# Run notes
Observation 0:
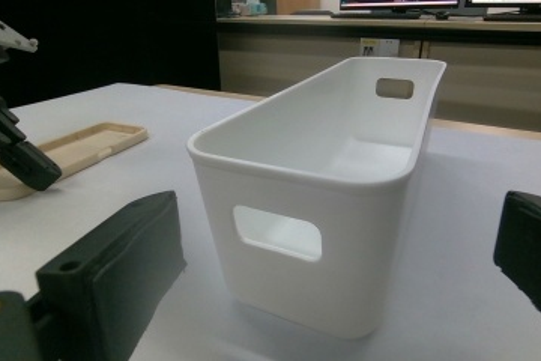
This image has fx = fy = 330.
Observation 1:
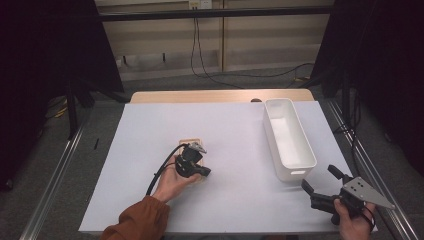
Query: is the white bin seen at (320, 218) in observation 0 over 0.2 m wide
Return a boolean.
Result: False
